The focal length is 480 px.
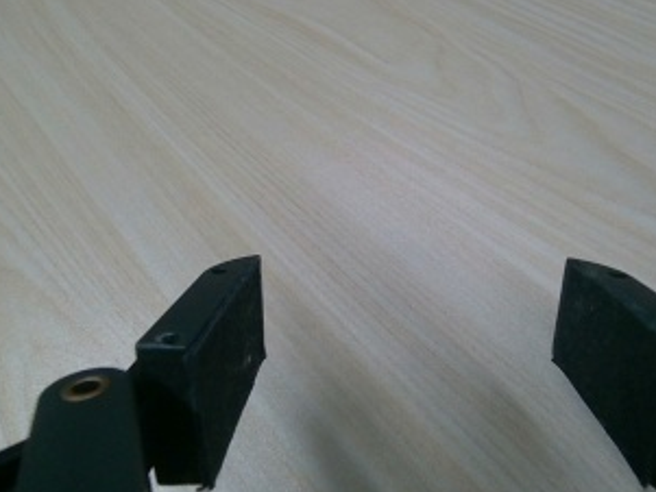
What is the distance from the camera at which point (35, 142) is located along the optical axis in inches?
7.57

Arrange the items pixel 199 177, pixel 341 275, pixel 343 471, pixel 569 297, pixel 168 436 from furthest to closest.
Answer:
pixel 199 177
pixel 341 275
pixel 343 471
pixel 569 297
pixel 168 436

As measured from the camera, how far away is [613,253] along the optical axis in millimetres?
132

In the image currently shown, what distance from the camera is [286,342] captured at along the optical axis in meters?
0.13

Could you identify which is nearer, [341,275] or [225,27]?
[341,275]

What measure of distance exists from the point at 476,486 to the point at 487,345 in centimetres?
3.5

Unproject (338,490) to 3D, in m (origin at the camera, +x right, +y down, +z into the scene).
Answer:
(0.003, 0.056, 0.107)

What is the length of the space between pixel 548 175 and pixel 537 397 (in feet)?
0.24

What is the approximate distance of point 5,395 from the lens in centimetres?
13.3

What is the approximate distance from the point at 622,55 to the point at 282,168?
0.464ft

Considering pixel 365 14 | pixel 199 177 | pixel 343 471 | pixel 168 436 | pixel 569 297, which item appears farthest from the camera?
pixel 365 14

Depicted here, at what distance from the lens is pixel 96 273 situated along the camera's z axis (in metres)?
0.15

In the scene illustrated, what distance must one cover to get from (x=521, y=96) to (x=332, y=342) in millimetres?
118

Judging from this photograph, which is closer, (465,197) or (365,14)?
(465,197)

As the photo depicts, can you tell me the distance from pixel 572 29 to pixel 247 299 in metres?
0.19

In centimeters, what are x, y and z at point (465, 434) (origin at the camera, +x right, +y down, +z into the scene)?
(3.3, 4.5, 11.0)

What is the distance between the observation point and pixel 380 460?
0.11m

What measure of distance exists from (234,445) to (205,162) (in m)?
0.10

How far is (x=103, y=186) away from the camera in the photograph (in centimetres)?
17.4

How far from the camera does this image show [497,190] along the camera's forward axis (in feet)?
0.49

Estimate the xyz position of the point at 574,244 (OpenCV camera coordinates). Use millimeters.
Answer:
(73, 0, 135)

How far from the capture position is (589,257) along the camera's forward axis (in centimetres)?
13.2

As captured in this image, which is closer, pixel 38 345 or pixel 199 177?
pixel 38 345
